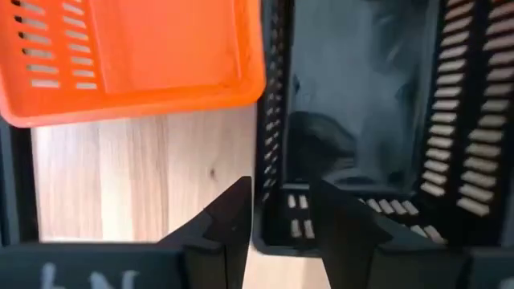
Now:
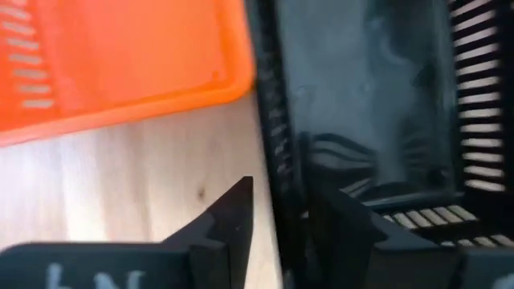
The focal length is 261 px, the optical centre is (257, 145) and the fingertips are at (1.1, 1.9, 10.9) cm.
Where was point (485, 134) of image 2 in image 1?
[441, 148]
